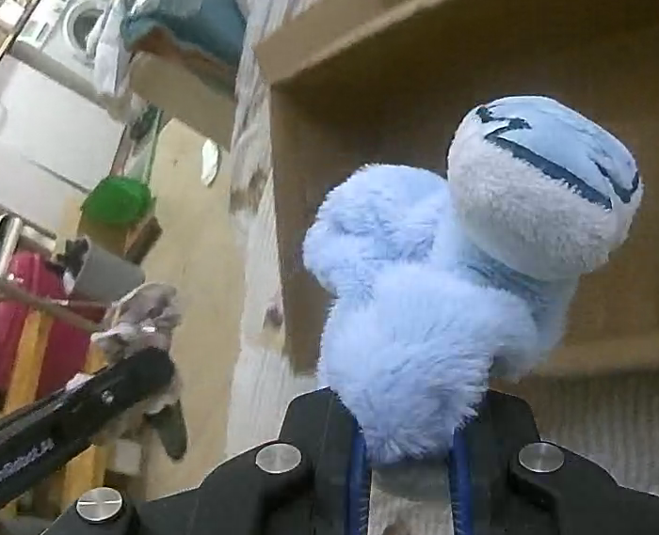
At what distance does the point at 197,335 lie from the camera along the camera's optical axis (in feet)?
5.368

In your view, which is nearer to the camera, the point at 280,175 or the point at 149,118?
the point at 280,175

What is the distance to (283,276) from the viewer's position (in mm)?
350

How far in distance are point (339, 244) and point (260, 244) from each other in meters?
0.449

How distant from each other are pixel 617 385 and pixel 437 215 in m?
0.203

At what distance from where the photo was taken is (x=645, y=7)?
25.8 centimetres

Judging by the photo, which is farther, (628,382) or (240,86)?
(240,86)

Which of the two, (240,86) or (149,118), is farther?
(149,118)

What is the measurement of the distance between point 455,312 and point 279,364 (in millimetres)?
392

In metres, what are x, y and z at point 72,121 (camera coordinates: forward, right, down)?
(2.673, -1.321, -0.696)

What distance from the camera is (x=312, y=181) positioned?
37.5 cm

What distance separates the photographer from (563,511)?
0.227 feet

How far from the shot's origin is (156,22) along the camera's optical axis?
62.0 centimetres

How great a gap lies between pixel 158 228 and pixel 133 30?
1.577m

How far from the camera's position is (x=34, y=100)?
251.4 centimetres

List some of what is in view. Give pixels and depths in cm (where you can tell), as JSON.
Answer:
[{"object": "beige lace-trimmed cloth", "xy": [146, 308]}, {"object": "light blue plush toy", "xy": [461, 275], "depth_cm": 10.6}]

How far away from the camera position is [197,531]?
7.0 centimetres

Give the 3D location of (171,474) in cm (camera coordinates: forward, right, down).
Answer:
(145.3, -43.2, 55.8)
